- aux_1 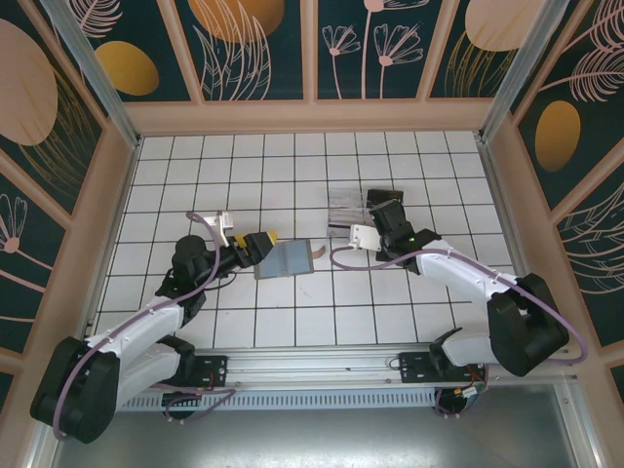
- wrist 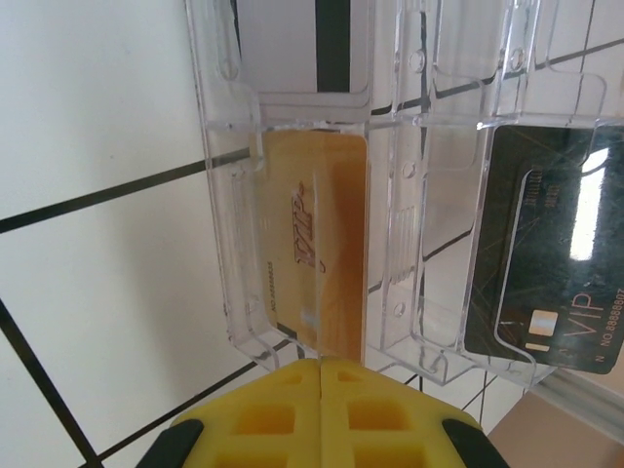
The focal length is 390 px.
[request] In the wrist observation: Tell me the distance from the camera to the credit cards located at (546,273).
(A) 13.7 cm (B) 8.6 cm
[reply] (A)
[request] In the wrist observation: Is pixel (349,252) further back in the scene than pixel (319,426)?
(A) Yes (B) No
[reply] (A)
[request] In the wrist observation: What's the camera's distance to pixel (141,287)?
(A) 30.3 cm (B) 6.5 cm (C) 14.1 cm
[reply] (C)
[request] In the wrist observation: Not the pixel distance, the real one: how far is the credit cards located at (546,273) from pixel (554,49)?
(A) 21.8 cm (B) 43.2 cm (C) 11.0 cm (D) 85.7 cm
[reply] (A)
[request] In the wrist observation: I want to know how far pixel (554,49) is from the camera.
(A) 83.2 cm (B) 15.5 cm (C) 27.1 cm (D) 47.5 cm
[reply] (C)
